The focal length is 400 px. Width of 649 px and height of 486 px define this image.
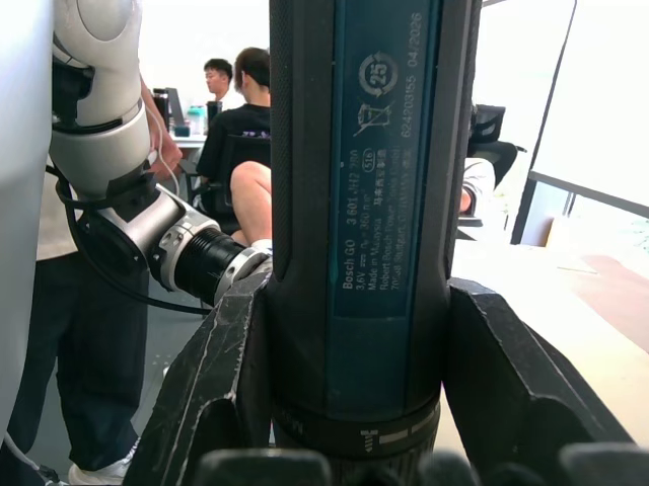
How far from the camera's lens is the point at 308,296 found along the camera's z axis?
71mm

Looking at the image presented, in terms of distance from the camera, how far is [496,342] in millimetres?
64

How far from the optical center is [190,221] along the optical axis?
0.299 metres

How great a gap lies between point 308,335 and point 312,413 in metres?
0.017

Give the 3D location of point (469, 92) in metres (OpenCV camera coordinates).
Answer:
(0.024, -0.025, 0.066)

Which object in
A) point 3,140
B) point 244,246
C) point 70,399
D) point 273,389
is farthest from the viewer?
point 70,399

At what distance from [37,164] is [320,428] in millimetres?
171

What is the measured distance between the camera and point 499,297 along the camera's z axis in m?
0.074

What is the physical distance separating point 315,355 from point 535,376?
0.036 meters

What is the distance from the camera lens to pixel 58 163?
0.842 ft

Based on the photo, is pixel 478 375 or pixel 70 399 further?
pixel 70 399

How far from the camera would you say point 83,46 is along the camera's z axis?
7.40 inches

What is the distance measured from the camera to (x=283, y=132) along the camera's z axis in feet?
0.217

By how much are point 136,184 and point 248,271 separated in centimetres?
10.2

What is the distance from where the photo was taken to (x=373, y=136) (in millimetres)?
63

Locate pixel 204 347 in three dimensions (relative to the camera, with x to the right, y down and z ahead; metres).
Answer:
(-0.020, 0.017, 0.064)

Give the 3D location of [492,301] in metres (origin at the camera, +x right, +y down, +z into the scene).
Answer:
(0.030, 0.011, 0.073)

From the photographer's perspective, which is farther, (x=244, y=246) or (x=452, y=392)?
(x=244, y=246)

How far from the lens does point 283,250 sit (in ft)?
0.236

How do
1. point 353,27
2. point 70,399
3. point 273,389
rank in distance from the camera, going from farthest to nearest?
point 70,399 > point 273,389 > point 353,27

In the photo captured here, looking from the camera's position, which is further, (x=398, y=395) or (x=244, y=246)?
(x=244, y=246)

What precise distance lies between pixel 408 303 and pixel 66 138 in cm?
24.6
